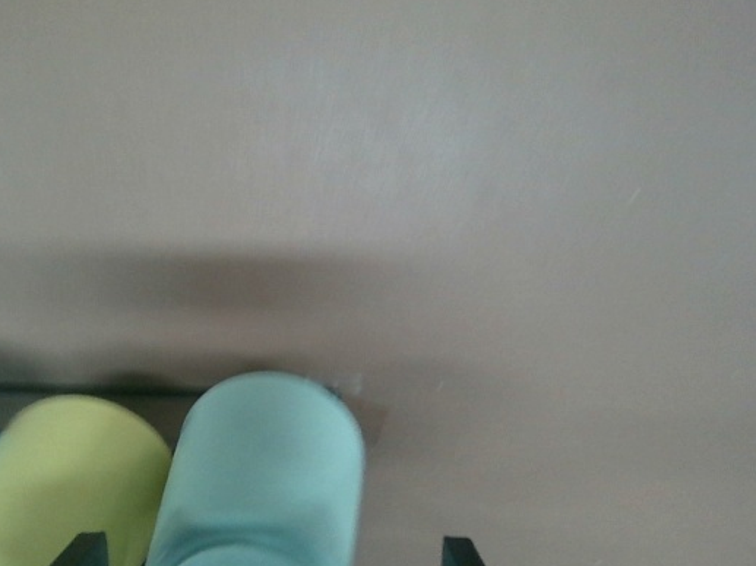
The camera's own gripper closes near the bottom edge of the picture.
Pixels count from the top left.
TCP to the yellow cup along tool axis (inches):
1.4
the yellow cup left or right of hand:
left
